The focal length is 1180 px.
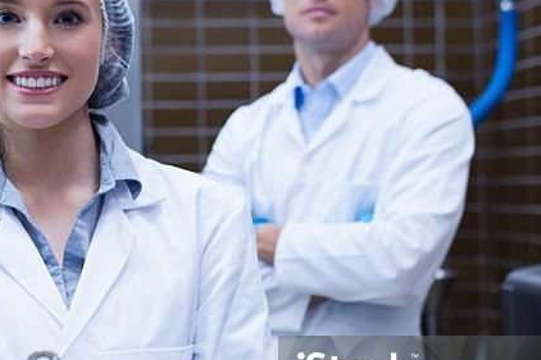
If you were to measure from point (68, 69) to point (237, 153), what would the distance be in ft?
3.49

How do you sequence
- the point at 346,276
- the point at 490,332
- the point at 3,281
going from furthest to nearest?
the point at 490,332, the point at 346,276, the point at 3,281

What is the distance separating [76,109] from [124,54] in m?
0.11

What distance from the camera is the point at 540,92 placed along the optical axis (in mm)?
3412

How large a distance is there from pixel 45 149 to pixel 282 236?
2.53 feet

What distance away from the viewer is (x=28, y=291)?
1.09 meters

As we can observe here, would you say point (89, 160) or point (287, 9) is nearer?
point (89, 160)

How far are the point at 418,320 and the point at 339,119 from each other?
1.21 feet

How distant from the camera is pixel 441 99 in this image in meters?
2.02

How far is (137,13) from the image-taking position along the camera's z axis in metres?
2.69

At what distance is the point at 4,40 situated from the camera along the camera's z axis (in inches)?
43.7

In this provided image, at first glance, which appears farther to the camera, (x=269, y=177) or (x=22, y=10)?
(x=269, y=177)

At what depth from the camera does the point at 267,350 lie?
115 centimetres

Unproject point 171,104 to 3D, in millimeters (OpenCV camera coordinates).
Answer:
(-296, -225, 3496)

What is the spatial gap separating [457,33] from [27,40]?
2.71 meters

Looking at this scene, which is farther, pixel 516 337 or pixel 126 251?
pixel 516 337

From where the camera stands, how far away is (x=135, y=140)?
7.76 ft

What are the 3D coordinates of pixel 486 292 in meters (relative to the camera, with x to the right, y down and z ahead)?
(0.65, 0.34, 3.63)

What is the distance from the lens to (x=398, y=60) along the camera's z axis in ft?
11.9

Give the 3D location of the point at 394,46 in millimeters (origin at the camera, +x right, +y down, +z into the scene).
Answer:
(367, -399, 3613)

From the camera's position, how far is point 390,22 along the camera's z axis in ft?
11.8

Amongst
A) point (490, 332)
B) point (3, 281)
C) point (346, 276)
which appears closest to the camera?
point (3, 281)

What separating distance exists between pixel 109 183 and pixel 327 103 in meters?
1.03
